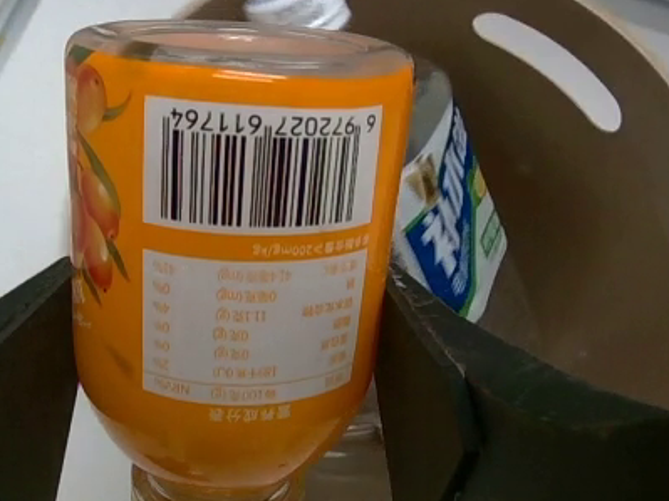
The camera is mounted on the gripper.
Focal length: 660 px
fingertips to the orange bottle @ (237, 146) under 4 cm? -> no
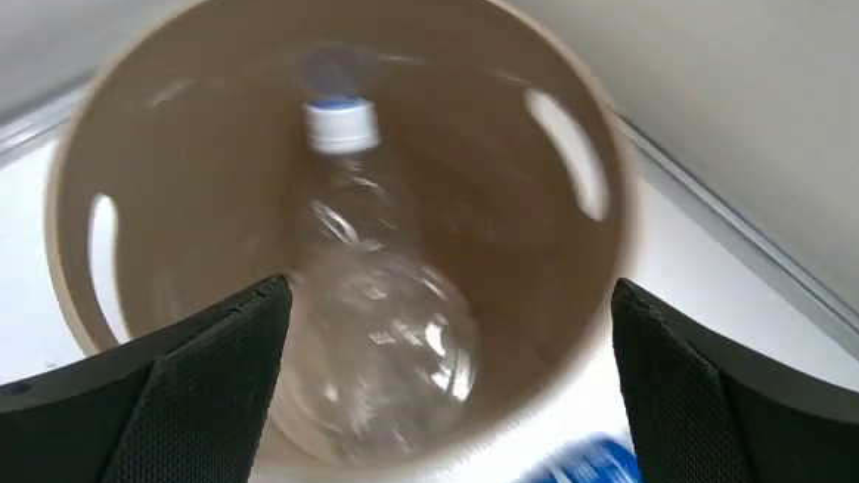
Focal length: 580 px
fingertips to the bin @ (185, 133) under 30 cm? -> yes
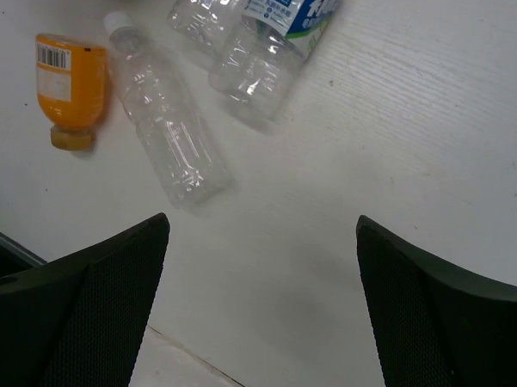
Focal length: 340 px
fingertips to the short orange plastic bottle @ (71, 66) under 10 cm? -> no
